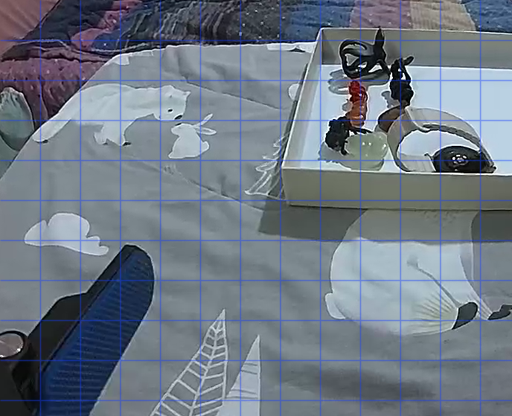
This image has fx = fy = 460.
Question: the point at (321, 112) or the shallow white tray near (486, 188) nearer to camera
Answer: shallow white tray near (486, 188)

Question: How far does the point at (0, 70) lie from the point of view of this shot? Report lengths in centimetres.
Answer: 125

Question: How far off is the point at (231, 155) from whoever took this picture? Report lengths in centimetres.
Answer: 38

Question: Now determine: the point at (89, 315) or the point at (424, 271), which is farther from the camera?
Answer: point at (424, 271)

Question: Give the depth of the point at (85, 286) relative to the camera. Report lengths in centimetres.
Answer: 29

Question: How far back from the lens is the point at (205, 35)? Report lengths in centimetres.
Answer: 117

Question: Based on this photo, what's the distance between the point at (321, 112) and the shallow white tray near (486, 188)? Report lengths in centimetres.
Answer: 18

